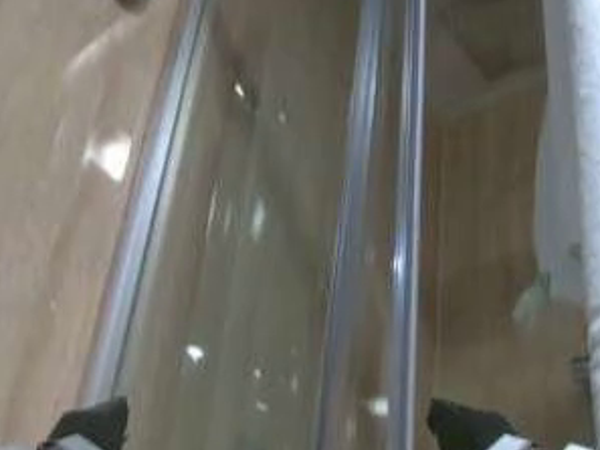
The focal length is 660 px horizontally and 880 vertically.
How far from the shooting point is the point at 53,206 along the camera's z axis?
84.2 cm

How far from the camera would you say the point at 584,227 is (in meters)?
0.49

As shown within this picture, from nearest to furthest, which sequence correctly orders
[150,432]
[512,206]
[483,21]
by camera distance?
[150,432]
[483,21]
[512,206]

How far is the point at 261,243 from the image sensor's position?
3.292 feet

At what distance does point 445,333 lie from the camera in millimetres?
1560

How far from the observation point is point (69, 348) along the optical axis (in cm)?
81.5

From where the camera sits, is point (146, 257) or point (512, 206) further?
point (512, 206)

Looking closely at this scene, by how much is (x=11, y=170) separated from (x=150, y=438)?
309 mm

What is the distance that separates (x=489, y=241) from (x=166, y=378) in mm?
949

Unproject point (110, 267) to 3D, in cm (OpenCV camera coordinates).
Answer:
(-26.0, 4.3, 88.6)

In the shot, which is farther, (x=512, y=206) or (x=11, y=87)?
(x=512, y=206)

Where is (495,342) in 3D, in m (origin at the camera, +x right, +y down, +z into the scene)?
(0.417, 0.187, 1.455)

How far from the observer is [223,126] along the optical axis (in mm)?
1086

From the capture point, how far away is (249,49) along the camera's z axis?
114.8 cm

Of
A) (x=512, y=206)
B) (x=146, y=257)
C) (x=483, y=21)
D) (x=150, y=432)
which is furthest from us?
(x=512, y=206)

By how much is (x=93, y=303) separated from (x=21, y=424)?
15.1cm

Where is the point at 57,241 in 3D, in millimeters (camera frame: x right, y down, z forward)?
(-312, 15, 829)

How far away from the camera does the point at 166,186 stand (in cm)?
97.3

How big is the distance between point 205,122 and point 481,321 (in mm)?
760

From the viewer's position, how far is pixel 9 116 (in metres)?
0.83

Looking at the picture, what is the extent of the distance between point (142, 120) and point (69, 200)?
179mm

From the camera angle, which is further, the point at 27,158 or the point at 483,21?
the point at 483,21

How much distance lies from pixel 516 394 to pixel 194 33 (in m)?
0.85
